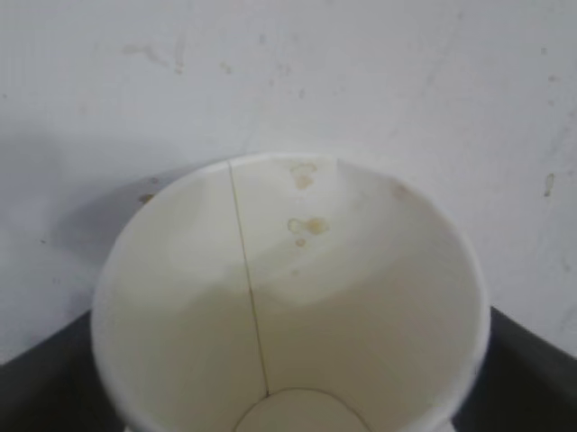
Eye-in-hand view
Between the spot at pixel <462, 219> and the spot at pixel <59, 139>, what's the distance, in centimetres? 12.0 centimeters
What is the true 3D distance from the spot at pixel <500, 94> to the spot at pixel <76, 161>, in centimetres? 12.0 centimeters
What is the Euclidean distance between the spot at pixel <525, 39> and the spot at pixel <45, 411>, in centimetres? 12.1 centimeters
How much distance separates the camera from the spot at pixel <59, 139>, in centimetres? 13.7 centimeters
